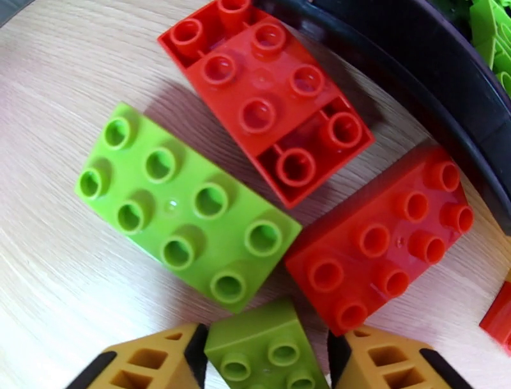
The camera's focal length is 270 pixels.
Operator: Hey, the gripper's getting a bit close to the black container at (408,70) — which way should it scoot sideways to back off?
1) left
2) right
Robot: 1)
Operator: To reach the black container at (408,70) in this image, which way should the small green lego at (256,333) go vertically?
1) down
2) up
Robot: 2)
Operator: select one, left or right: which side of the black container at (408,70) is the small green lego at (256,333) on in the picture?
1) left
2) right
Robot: 1)
